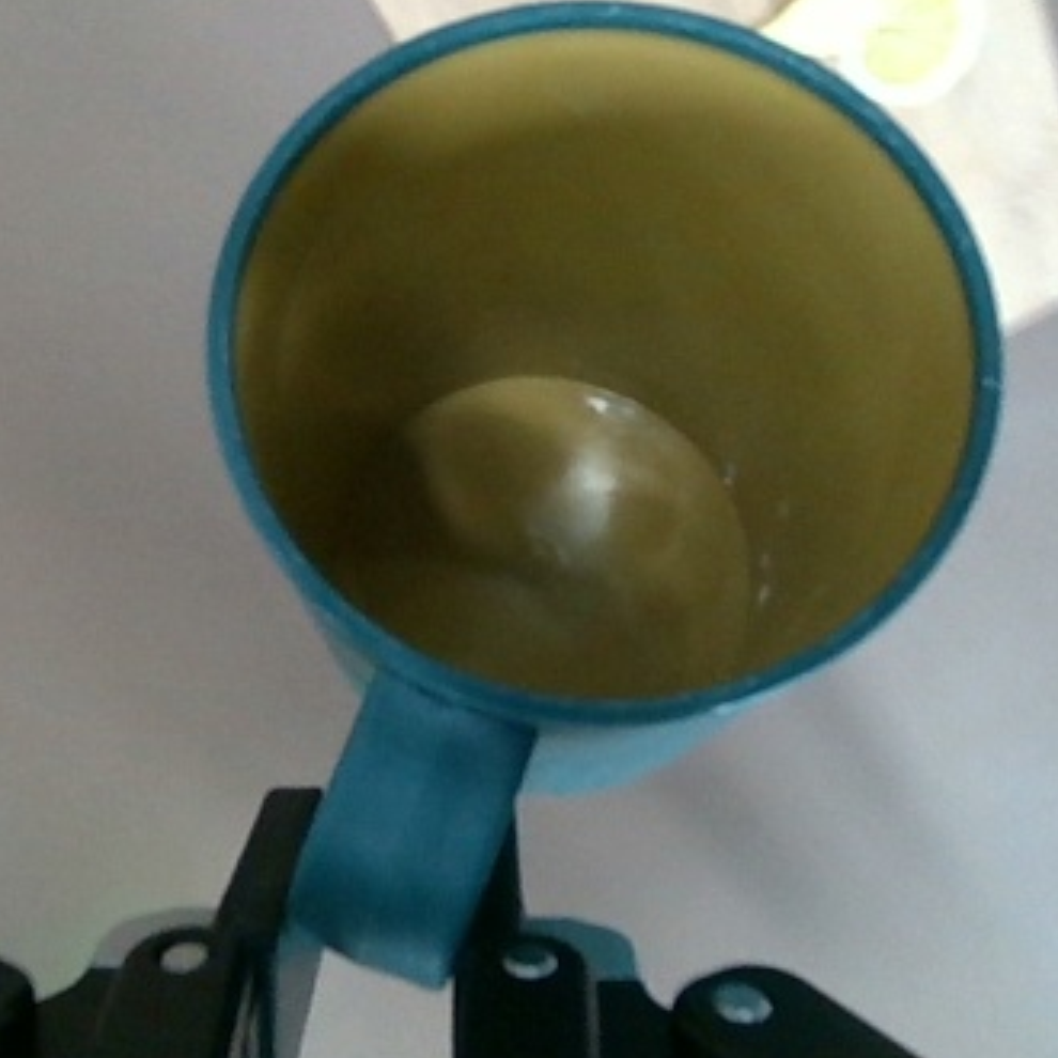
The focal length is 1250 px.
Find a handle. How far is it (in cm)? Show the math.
Position in the image: (415, 812)
Opposite edges: (323, 796), (492, 865)
Apparent size = sqrt((492 - 323)**2 + (865 - 796)**2) = 183 px
Real size ~ 1.8 cm
Distance from the camera = focal length * real size / apparent size = 1250 * 1.8 / 183 = 12.3 cm
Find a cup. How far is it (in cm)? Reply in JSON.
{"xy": [601, 331], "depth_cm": 18.0}
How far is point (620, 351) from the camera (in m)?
0.183
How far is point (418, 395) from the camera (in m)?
0.197
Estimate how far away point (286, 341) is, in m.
0.142
